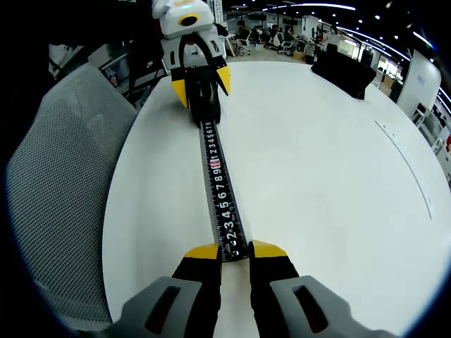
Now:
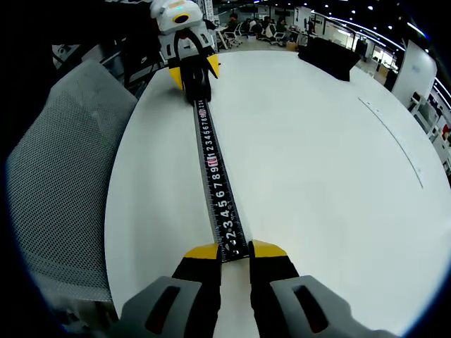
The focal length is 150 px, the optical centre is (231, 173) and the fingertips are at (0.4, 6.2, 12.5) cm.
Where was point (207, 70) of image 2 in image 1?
[216, 85]
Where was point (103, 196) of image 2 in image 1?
[102, 208]
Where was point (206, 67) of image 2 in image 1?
[215, 82]
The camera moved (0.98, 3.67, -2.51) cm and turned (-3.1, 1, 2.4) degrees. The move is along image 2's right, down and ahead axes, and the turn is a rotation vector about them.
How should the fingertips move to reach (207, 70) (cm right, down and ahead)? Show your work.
In image 1: (216, 85)
Lens distortion: too large to triangulate
Estimated depth ≈ 21.1 cm
Right of the camera ≈ -4.1 cm
Down from the camera ≈ -17.8 cm
Offset = (right, down, depth) - fingertips = (-4.1, -17.8, 21.1) - (0.4, 6.2, 12.5) = (-4.5, -24.0, 8.6) cm
Would the fingertips close on that exact spot? no
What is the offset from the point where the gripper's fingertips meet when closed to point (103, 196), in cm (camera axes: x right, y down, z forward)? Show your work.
In image 1: (102, 208)
Lens distortion: too large to triangulate
Estimated depth ≈ 17.9 cm
Right of the camera ≈ -21.2 cm
Down from the camera ≈ 3.8 cm
Offset = (right, down, depth) - fingertips = (-21.2, 3.8, 17.9) - (0.4, 6.2, 12.5) = (-21.6, -2.4, 5.4) cm
Would the fingertips close on that exact spot? no
